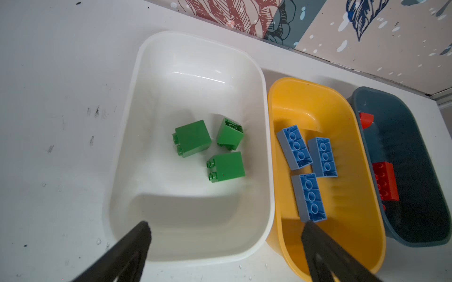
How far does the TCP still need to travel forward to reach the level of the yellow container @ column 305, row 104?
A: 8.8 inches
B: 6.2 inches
A

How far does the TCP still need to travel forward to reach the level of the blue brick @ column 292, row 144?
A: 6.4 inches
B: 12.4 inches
A

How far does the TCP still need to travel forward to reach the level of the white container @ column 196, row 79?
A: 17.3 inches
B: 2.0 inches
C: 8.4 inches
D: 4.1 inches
C

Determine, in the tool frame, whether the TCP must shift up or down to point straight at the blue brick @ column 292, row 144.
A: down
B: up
A

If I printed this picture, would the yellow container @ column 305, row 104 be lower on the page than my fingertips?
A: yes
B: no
B

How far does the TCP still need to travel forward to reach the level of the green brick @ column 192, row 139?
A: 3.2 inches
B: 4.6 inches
B

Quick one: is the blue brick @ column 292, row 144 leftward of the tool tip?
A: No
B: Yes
A

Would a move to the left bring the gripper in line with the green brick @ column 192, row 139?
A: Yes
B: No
A

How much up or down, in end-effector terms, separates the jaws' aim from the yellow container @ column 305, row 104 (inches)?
up by 0.3 inches

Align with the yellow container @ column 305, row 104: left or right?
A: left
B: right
B

